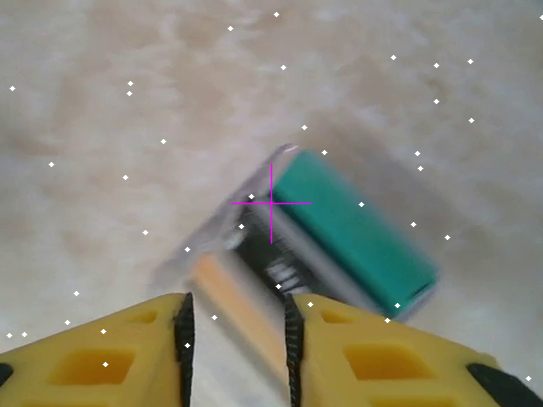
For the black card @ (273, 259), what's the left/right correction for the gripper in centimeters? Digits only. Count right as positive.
+2

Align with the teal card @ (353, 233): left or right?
right

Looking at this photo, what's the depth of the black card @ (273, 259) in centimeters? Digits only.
23

